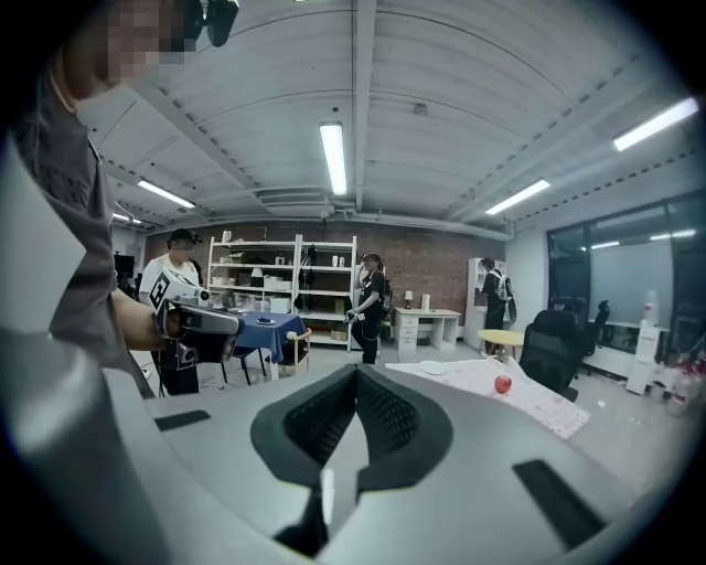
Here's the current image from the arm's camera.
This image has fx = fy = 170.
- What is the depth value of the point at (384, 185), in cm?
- Depth: 262.5 cm.
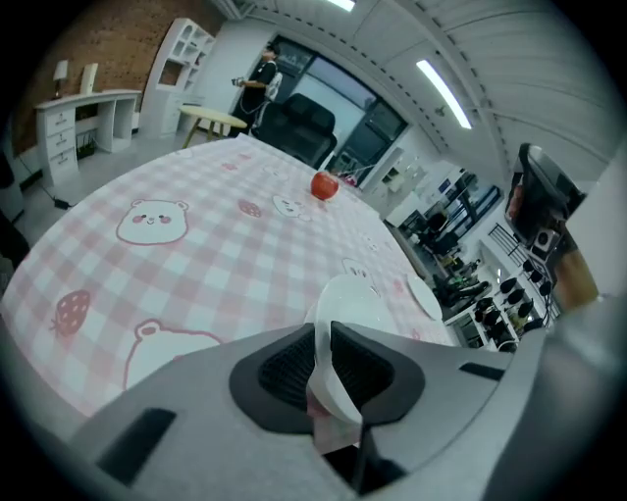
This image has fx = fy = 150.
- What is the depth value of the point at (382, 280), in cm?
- Depth: 29.4 cm.
